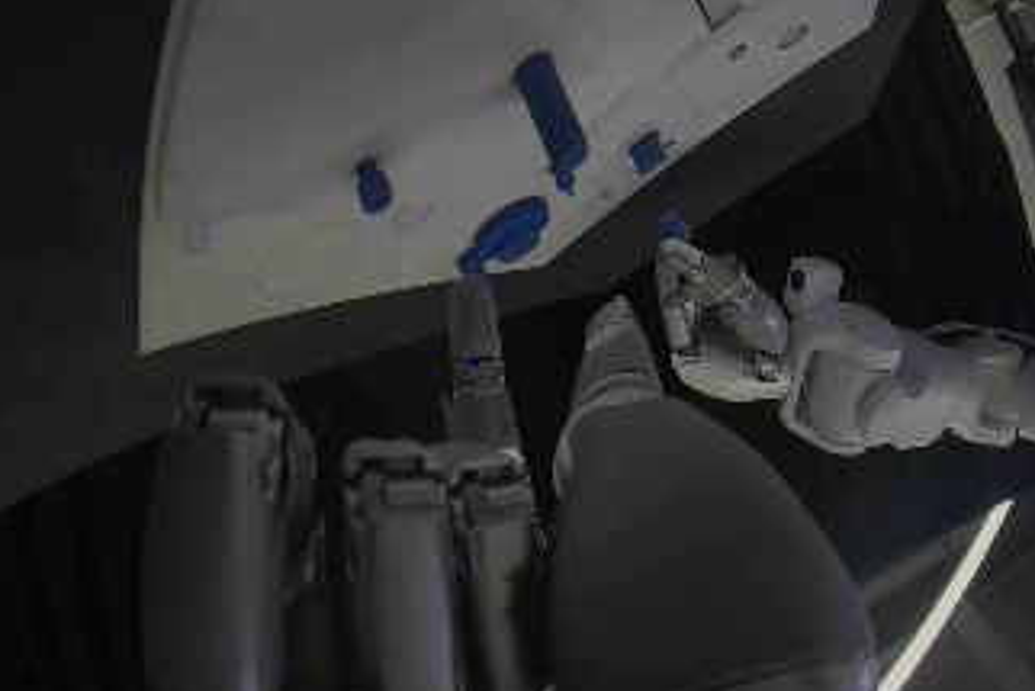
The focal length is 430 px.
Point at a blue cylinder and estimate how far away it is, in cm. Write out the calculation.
Position in the image: (535, 78)
Endpoints: (530, 59), (575, 169)
Size in the image = sqrt((575 - 530)**2 + (169 - 59)**2) = 119 px
Physical size ~ 4.0 cm
Depth = focal length * physical size / size in the image = 430 * 4.0 / 119 = 14.5 cm
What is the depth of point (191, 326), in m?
0.174
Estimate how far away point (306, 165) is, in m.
0.126
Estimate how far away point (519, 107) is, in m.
0.174
